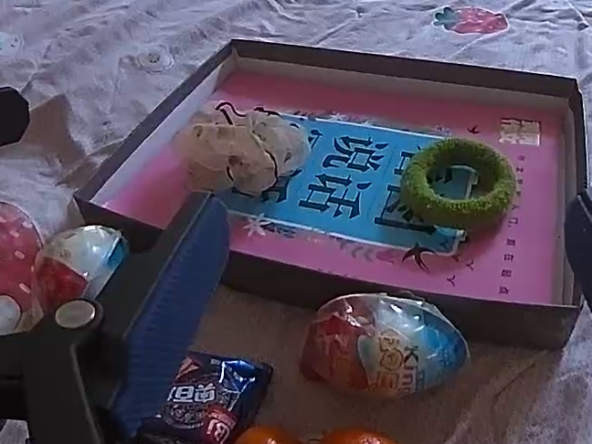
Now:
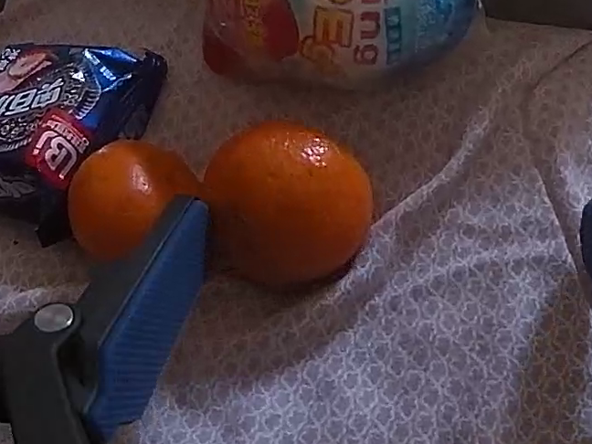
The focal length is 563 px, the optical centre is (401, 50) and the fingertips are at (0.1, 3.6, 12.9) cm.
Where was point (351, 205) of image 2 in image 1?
out of view
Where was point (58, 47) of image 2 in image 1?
[201, 356]
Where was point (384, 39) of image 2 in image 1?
[414, 384]
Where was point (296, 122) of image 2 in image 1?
[364, 423]
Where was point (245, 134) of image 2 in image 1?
[336, 433]
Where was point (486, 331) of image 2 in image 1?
out of view
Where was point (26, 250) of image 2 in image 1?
out of view
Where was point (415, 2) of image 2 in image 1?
[432, 366]
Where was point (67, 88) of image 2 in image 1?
[218, 391]
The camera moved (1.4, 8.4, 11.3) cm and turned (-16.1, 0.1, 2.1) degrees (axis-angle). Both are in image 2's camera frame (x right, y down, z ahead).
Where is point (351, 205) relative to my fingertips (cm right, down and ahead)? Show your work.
Same point in image 1: out of view, so can't triangulate
Depth ≈ 11.7 cm
Right of the camera = (x - centre x) * depth / focal length = (351 - 401) * 11.7 / 563 = -1.0 cm
Down from the camera = (y - centre y) * depth / focal length = (205 - 50) * 11.7 / 563 = 3.2 cm
Offset = (right, down, depth) - fingertips = (-1.0, 3.2, 11.7) - (0.1, 3.6, 12.9) = (-1.1, -0.4, -1.2) cm
Between the fingers? yes
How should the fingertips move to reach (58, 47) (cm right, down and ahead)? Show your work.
Same point in image 1: (201, 356)
Lens distortion: large, but it has little effect on this depth
Corrected for the turn = (201, 356) rotated by (16.1, -0.1, -2.1) degrees = (228, 180)
Shift in x = 228 - 58 = 170 px
Pixels from centre = 228 - 401 = -173 px
Depth = (focal length * move right - pixels from centre * move ahead) / shift = (563 * 1.4 - (-173) * 11.3) / 170 = (788.2 - (-1954.9)) / 170 = 2743.1 / 170 = 16.1 cm
Right of the camera ≈ -11.3 cm
Down from the camera ≈ -0.1 cm
Offset = (right, down, depth) - fingertips = (-11.3, -0.1, 16.1) - (0.1, 3.6, 12.9) = (-11.4, -3.7, 3.2) cm
Between the fingers? no
